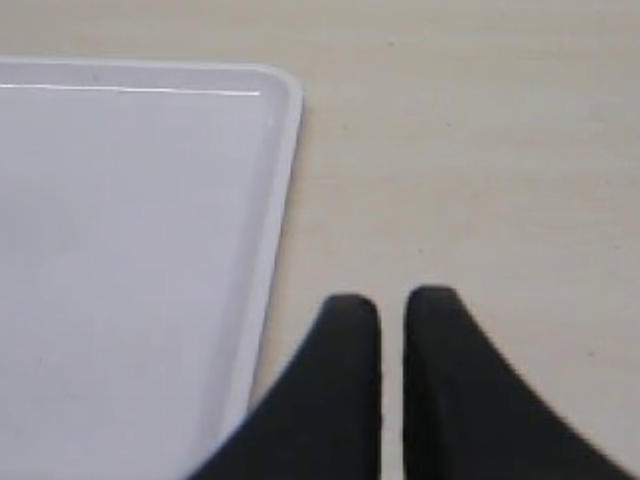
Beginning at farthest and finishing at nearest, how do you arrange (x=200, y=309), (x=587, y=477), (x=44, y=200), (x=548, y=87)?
1. (x=548, y=87)
2. (x=44, y=200)
3. (x=200, y=309)
4. (x=587, y=477)

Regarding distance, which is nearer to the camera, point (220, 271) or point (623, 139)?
point (220, 271)

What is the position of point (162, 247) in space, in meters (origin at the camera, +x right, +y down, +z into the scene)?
(-0.063, 0.003, 0.399)

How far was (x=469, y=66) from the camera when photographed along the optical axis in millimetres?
505

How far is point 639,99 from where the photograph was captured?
0.477 meters

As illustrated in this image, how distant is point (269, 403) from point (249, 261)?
30.1 centimetres

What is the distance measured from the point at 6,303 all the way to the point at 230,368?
0.305 ft

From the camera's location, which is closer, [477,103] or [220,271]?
[220,271]

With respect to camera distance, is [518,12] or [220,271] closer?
[220,271]

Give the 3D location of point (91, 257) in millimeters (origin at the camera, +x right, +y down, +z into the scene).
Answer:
(-91, 7, 395)

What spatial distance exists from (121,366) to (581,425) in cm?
15.9

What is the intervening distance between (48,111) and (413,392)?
407 mm

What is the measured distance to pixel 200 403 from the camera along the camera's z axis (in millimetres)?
339

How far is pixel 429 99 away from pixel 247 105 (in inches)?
3.56

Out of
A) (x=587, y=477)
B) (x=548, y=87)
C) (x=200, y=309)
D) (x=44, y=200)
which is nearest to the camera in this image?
(x=587, y=477)

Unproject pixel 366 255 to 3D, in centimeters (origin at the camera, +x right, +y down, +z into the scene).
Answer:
(1.9, 0.6, 39.1)

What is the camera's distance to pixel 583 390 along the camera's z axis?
1.107 feet

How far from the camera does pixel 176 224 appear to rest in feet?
1.344

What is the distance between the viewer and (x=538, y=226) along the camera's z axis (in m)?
0.403

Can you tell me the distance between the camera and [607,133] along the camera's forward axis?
0.455 m

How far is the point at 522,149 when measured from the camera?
44.6 cm

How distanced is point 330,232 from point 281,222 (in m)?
0.021

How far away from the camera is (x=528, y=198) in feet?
1.370
